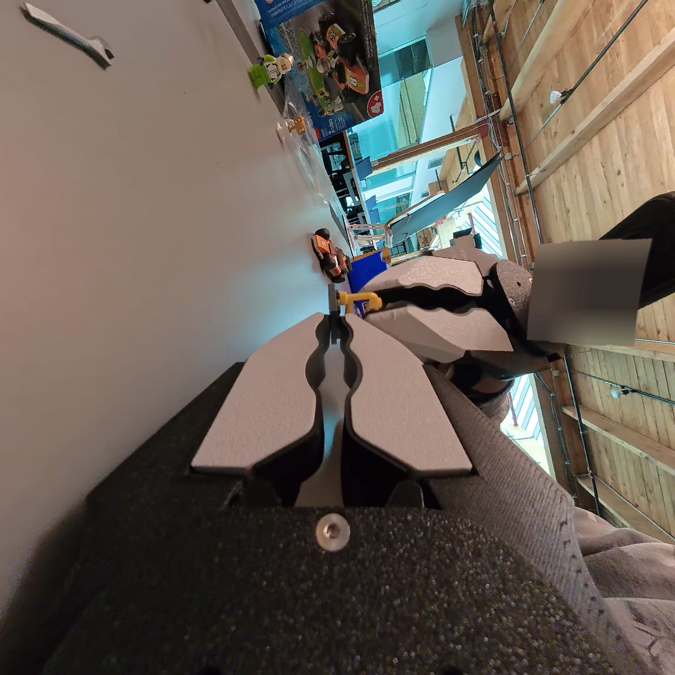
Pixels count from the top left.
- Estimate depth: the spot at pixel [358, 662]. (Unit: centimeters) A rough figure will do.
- 4 centimeters.
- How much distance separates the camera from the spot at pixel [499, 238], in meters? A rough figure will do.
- 4.90 meters.
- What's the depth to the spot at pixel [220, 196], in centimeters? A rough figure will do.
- 17 centimeters.
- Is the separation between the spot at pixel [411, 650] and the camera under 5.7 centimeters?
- Yes.
